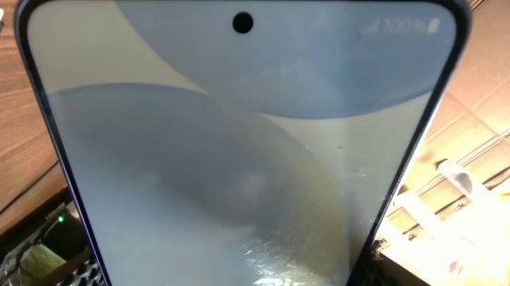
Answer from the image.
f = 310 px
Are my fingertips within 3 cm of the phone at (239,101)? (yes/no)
no
